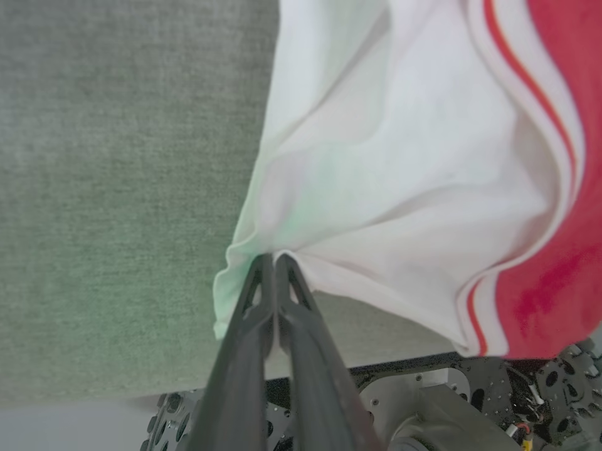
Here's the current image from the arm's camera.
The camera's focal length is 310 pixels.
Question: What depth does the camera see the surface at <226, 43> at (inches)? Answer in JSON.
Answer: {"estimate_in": 3.6}

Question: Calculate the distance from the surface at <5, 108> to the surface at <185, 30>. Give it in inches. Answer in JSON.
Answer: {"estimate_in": 2.3}

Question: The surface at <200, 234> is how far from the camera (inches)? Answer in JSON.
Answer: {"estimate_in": 4.2}

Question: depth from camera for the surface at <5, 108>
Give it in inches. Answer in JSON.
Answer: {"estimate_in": 3.2}

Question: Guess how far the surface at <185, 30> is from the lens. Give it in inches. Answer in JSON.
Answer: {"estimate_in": 3.4}

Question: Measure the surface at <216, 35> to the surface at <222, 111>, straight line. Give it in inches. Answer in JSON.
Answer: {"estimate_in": 0.9}

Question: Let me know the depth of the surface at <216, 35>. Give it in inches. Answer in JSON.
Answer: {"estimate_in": 3.5}

